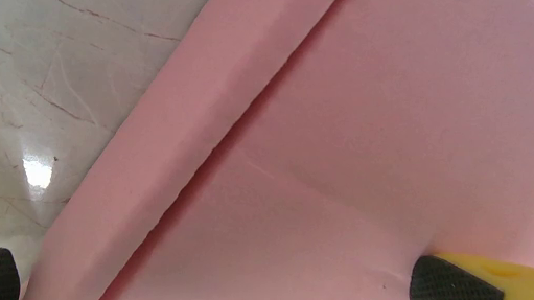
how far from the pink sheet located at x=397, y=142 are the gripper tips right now 4.8 cm
